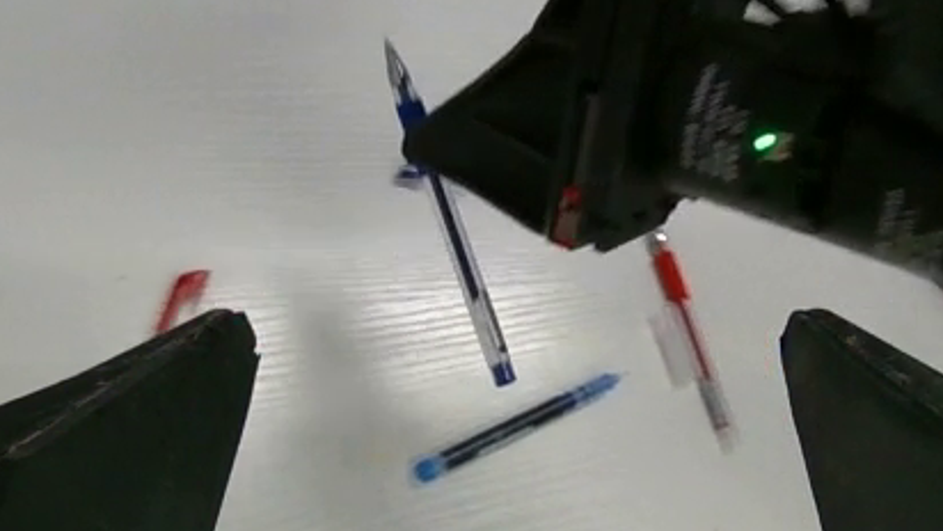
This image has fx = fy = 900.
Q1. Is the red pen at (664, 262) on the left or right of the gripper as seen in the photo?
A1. right

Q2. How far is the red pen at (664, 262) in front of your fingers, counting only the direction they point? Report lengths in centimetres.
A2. 21.7 centimeters

